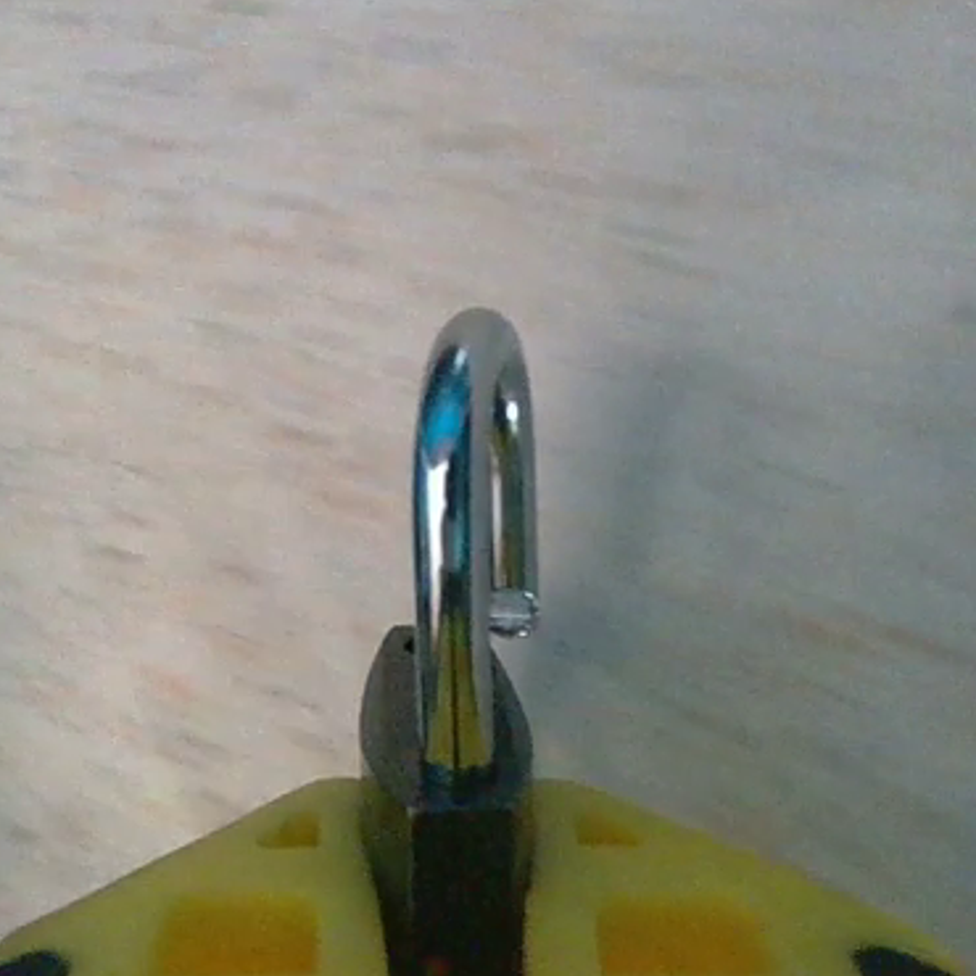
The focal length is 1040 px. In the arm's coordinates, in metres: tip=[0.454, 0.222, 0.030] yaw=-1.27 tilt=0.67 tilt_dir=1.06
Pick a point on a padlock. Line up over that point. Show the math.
Padlock: at (444, 716)
Where the gripper would land: (530, 793)
Gap right in the picture ≈ 0.009 m (measured in the arm's xy plane; from this camera angle, the point appears left of the landing spot)
Gap up in the picture ≈ 0.017 m
Picture right, in the arm's axes = (cos(yaw), sin(yaw)) = (cos(-1.27), sin(-1.27)) = (0.296, -0.955)
Picture up, in the arm's axes = (-sin(yaw), cos(yaw)) = (0.955, 0.296)
Move = gap right × picture right + gap up × picture up = 0.009 × (0.296, -0.955) + 0.017 × (0.955, 0.296) = (0.019, -0.004) m
Target = tip + move = (0.454, 0.222) + (0.019, -0.004) = (0.473, 0.218) m
Distance to move = √(0.019² + (-0.004)²) = 0.019 m
Already lined up (within 0.02 m)? 0.019 < 0.02, so yes
